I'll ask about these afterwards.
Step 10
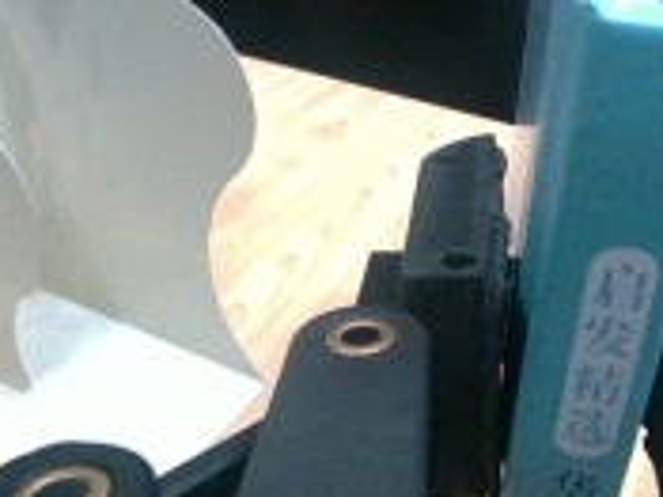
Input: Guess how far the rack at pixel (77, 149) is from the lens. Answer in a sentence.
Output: It's roughly 0.380 meters from the lens.
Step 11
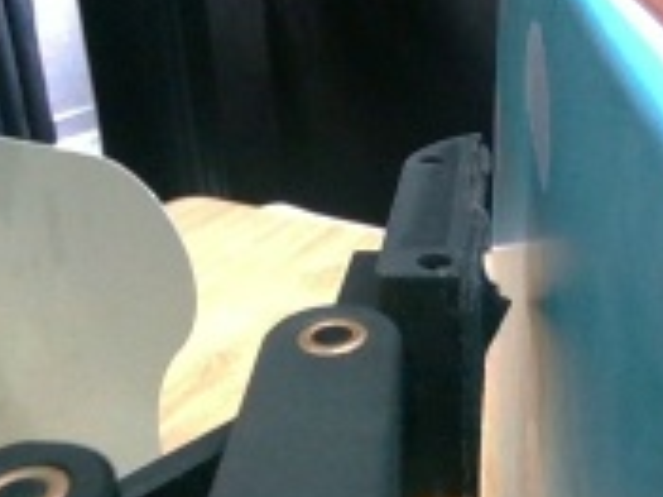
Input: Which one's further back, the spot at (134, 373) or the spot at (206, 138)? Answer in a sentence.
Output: The spot at (206, 138) lies farther out.
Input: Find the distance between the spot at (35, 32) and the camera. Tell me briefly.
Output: 2.442 meters or so.
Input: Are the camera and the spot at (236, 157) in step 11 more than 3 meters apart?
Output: Nope
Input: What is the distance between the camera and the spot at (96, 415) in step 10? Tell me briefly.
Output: About 0.378 meters from the camera.
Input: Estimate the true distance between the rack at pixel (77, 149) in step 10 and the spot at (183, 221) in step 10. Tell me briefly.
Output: About 0.059 meters apart.
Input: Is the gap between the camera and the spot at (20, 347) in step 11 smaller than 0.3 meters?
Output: Nope
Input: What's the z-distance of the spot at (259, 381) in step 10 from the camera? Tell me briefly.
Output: 0.390 meters.
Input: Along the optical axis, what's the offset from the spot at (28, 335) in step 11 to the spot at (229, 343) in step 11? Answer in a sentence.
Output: It's 0.153 meters deeper.
